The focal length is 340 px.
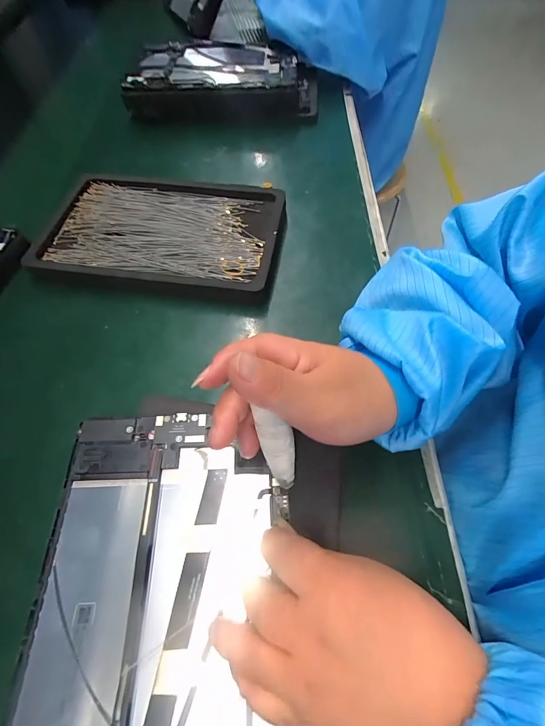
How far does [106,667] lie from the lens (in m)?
0.18

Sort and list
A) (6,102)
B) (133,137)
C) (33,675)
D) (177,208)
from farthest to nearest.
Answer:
(6,102) → (133,137) → (177,208) → (33,675)

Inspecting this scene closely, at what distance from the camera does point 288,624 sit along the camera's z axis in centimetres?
15.4

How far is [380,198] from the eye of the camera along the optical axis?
89.2 cm

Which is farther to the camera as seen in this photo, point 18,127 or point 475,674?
point 18,127

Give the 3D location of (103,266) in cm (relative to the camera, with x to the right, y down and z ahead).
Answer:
(-16.8, -9.6, 34.2)

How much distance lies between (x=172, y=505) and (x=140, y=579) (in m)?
0.04

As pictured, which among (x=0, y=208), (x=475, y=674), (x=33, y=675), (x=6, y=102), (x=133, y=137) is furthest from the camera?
(x=0, y=208)

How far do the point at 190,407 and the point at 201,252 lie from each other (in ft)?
0.56

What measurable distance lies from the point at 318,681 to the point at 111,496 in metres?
0.16

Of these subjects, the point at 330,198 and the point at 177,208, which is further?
the point at 330,198

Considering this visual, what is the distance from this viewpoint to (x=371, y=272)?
1.160 feet

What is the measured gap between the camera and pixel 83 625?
0.636 feet

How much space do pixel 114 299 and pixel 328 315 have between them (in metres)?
0.21

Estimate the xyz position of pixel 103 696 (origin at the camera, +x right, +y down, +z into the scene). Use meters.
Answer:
(-0.088, 0.173, 0.178)

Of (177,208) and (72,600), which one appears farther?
(177,208)

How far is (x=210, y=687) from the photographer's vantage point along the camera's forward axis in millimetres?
172

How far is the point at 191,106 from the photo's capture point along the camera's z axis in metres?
0.47

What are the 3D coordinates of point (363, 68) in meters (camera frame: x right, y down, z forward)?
(0.141, -0.458, 0.533)

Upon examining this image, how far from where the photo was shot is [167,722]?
17.1cm

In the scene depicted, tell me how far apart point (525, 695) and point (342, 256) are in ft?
1.11

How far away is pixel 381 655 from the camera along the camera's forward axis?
0.448 feet

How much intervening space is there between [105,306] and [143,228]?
99 millimetres
